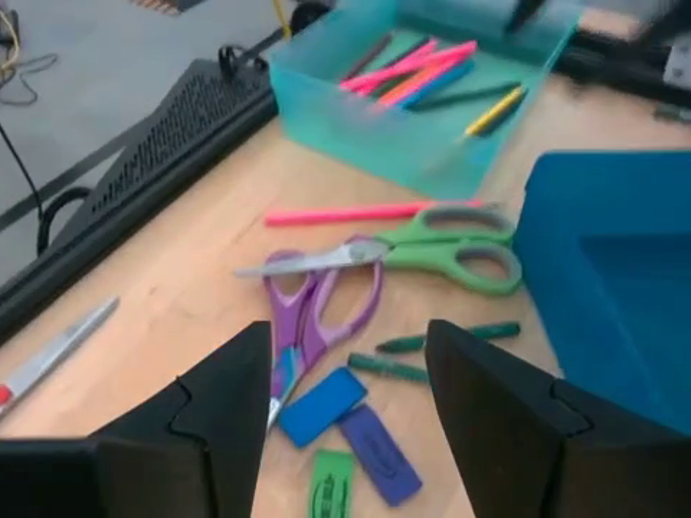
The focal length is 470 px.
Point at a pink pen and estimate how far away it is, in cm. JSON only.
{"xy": [370, 216], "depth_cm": 33.7}
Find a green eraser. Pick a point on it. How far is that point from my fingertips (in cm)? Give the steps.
Where the fingertips would meet: pixel (352, 344), depth: about 11.0 cm
Green eraser: pixel (328, 482), depth: about 22.1 cm
Ahead = object depth - fingertip depth = 22.1 - 11.0 = 11.1 cm
Right of the fingertips: about -0.1 cm
Down from the fingertips: about 8.6 cm
Distance = sqrt(ahead^2 + right^2 + down^2) = sqrt(11.1^2 + (-0.1)^2 + 8.6^2) = 14.0 cm
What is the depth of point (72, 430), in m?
0.24
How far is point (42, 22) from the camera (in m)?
2.36
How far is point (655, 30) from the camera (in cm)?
21.0
